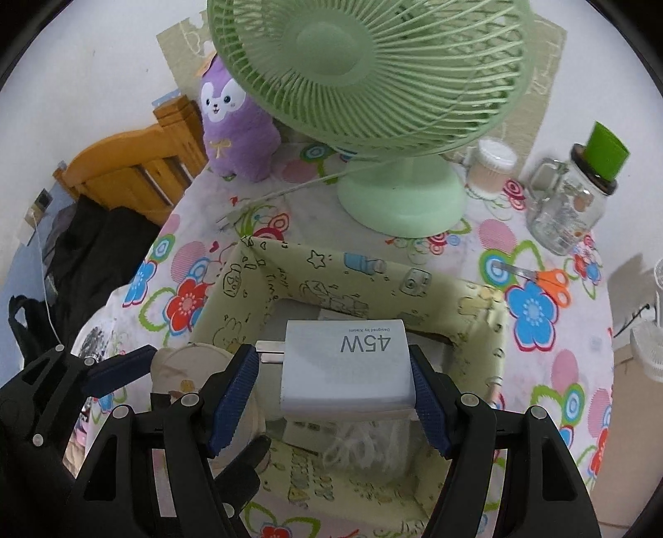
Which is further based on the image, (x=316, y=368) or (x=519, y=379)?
(x=519, y=379)

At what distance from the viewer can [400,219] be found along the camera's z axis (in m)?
0.28

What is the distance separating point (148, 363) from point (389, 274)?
0.537ft

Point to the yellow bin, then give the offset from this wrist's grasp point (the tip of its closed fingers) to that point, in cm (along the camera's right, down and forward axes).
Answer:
(340, 273), offset (0.6, -4.3, 4.3)

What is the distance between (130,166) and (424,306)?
748 millimetres

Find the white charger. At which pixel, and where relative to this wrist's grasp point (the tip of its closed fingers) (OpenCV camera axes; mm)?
[346,368], offset (6, 0, -26)

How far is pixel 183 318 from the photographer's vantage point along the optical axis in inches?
10.64

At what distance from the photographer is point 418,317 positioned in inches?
7.31

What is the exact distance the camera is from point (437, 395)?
3.04 inches

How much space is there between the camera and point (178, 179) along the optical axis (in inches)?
19.89

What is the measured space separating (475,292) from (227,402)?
14.7cm

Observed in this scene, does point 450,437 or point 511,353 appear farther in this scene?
point 511,353

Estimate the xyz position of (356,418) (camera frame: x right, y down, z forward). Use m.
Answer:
(0.012, 0.060, 0.102)

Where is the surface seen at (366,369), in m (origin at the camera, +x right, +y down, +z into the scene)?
(0.015, 0.036, 0.103)

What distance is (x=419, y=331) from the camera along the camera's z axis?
0.728 ft

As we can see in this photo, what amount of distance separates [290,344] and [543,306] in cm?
29.0

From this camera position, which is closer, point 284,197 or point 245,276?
point 245,276

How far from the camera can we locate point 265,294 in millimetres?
222

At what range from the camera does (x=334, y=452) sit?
16.7cm
